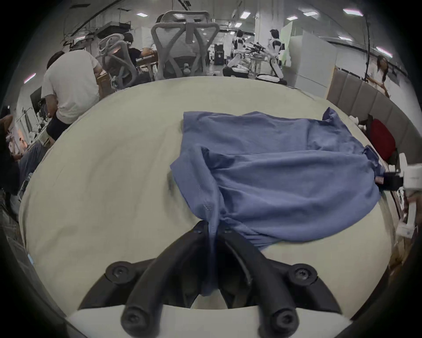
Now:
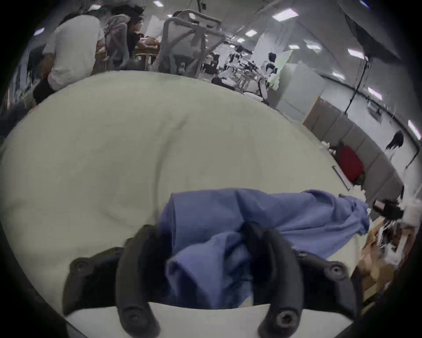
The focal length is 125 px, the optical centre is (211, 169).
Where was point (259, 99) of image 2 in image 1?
[275, 80]
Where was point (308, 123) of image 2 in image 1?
[332, 97]
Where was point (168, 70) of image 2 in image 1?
[174, 74]
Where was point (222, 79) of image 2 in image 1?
[233, 68]
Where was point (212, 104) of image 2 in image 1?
[222, 103]
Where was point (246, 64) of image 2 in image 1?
[252, 47]
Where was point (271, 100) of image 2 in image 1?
[288, 78]
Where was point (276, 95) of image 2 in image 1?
[292, 72]
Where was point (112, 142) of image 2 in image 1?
[120, 180]
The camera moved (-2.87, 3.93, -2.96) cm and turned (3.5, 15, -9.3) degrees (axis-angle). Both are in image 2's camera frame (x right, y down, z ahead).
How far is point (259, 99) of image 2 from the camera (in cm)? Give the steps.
Match in image 1: (275, 80)
Lens distortion: too large to triangulate
Depth by eye ≈ 246.6 cm
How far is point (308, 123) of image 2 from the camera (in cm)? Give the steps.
Match in image 1: (332, 97)
Lens distortion: too large to triangulate
Depth by eye ≈ 93.5 cm
